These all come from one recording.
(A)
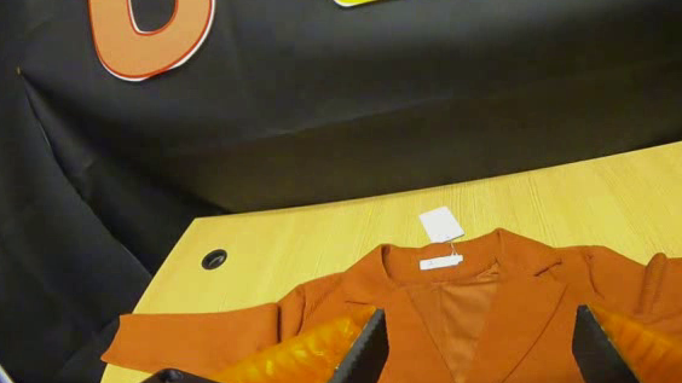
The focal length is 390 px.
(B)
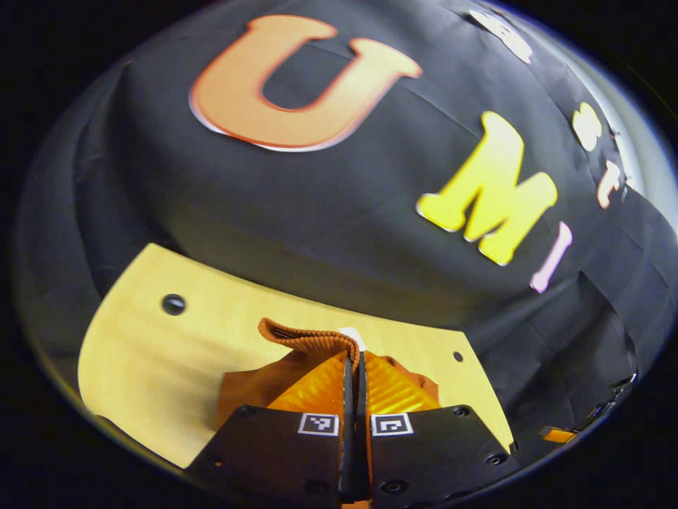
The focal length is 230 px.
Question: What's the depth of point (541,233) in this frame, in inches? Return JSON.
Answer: {"estimate_in": 17.2}

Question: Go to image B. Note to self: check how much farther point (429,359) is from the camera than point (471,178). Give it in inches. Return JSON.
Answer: {"estimate_in": 7.4}

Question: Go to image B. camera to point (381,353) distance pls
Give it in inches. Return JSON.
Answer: {"estimate_in": 19.4}

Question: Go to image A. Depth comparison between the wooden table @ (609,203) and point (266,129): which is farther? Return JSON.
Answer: {"estimate": "point (266,129)"}

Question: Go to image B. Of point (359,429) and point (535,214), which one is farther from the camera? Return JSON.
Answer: {"estimate": "point (535,214)"}

